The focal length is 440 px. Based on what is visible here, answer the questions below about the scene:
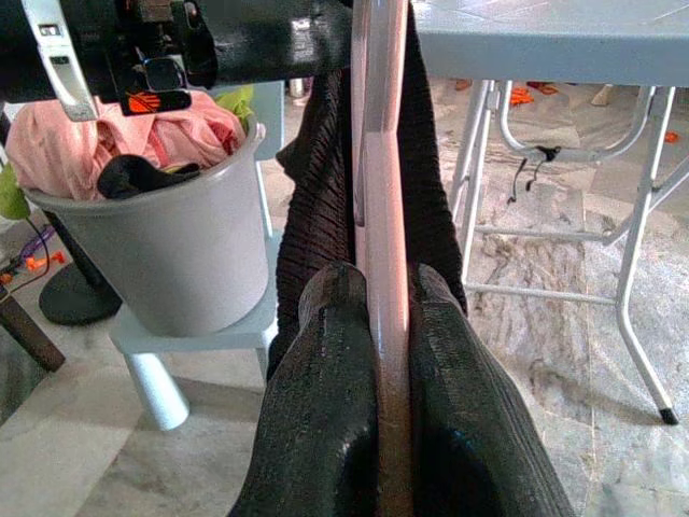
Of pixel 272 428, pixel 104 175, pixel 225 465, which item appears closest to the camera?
pixel 272 428

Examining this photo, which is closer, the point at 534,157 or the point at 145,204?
the point at 145,204

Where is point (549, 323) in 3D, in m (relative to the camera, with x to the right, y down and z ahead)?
(0.490, 0.168, 1.037)

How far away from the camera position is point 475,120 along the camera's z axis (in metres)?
0.77

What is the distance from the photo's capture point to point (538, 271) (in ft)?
3.83

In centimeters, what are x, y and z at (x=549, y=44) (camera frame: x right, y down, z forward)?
(18.5, -18.7, 39.0)

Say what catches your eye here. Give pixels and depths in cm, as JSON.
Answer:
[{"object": "laundry bucket", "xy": [183, 259], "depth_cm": 59.7}]

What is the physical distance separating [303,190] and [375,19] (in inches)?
2.66

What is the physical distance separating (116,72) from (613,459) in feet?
3.21

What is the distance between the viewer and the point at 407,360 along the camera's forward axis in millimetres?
68

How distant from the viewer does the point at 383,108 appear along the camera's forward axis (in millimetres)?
81

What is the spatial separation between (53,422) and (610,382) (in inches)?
46.37

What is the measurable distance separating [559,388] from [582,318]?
21.7cm

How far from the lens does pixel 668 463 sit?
79.9 cm

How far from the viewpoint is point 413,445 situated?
6.4 centimetres

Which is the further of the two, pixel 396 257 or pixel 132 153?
pixel 132 153

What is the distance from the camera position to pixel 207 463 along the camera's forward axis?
2.774 ft

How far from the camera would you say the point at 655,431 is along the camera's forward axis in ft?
2.75
